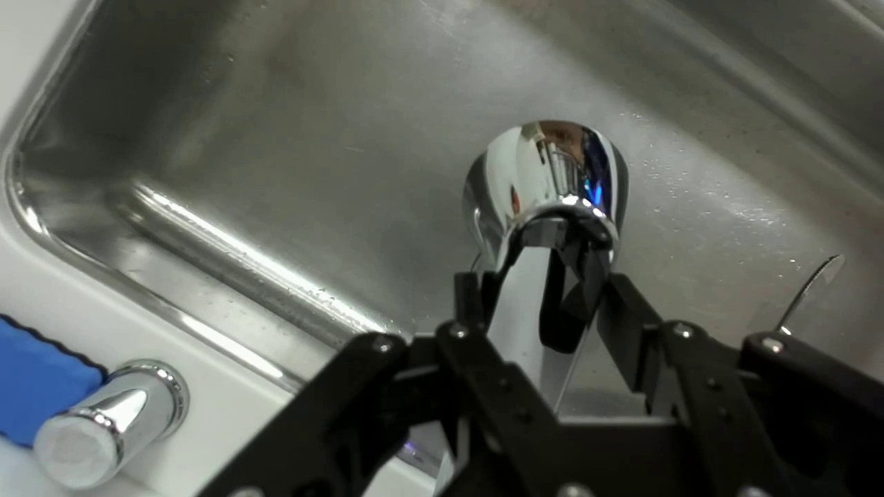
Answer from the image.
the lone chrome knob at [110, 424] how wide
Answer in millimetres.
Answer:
41 millimetres
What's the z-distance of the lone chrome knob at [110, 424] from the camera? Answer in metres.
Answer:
0.266 metres
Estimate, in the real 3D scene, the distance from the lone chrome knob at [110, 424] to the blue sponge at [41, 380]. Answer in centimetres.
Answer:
7.4 centimetres
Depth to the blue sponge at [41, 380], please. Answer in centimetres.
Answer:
30.0 centimetres
